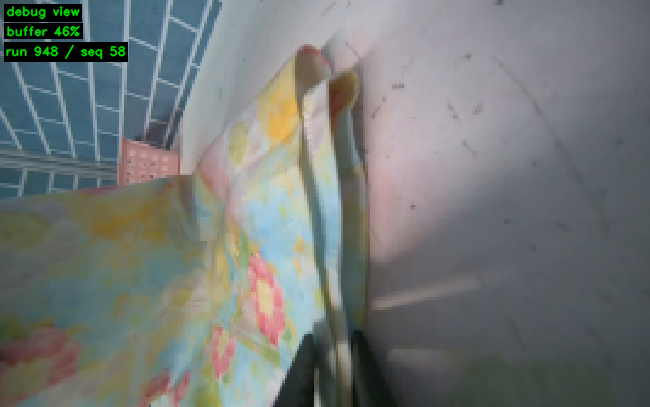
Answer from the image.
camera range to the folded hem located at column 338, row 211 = 0.084 m
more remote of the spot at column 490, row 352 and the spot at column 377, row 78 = the spot at column 377, row 78
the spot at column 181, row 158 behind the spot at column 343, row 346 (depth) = 0.338 m
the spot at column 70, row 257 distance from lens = 0.160 m
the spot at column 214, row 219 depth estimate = 0.200 m
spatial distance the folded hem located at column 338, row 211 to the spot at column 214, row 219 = 0.155 m
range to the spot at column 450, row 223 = 0.074 m
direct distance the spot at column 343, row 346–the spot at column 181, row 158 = 0.460 m
